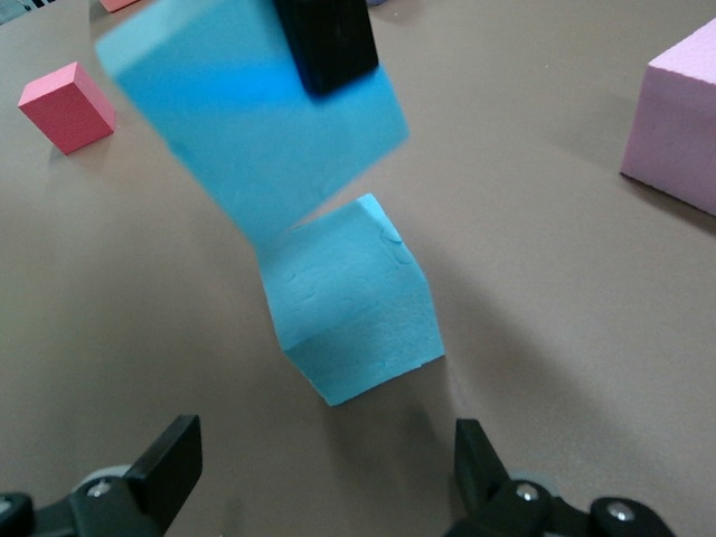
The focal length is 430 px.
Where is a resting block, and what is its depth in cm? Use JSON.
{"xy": [352, 303], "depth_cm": 16.5}
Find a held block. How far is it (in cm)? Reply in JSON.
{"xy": [246, 124], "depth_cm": 14.0}
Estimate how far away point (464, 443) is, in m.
0.133
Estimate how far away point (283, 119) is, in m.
0.142
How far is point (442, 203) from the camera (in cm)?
27.0
